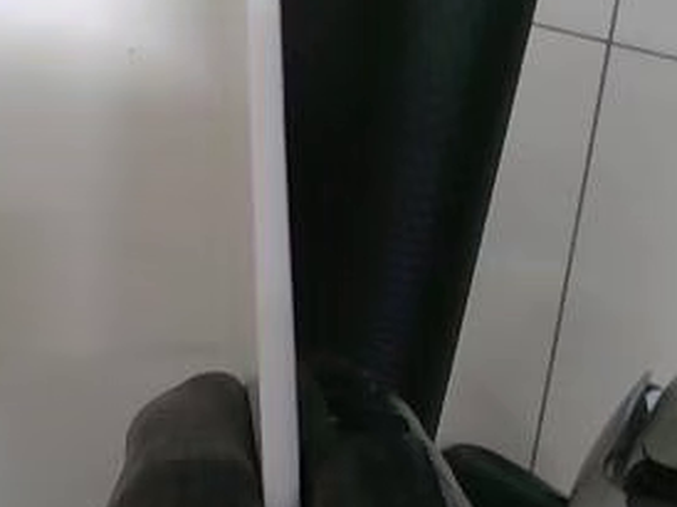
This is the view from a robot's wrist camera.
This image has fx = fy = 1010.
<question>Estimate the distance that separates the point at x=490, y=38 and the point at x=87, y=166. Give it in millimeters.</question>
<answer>66 mm.</answer>
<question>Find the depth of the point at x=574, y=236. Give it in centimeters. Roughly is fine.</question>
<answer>89 cm.</answer>
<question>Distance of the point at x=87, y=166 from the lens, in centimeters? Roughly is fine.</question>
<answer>15 cm.</answer>
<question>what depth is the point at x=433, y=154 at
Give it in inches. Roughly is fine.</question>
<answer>6 in.</answer>
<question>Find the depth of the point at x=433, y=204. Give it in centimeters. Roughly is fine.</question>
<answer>15 cm.</answer>
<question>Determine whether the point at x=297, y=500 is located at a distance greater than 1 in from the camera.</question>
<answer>Yes.</answer>
